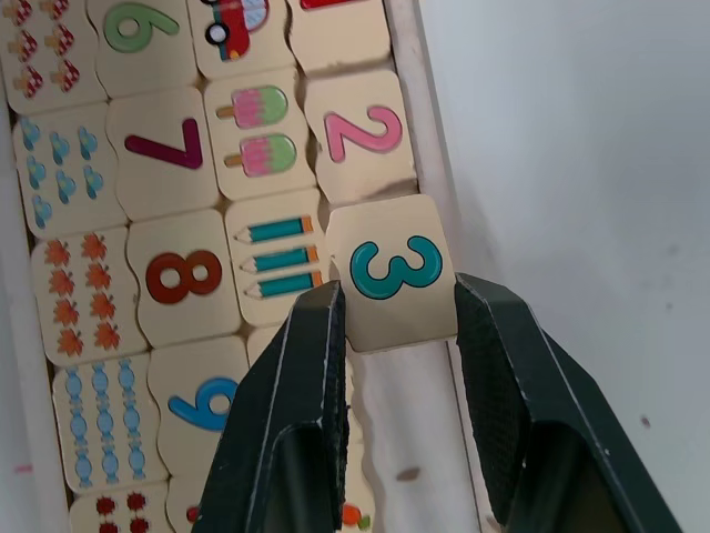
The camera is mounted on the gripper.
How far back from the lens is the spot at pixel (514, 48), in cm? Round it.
Approximately 13 cm.
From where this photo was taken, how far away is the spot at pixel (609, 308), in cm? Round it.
It's about 13 cm away.
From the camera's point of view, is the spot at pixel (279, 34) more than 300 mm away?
No.
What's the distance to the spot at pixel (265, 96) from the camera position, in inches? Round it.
The depth is 5 in.
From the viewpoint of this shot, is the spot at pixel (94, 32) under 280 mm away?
Yes.
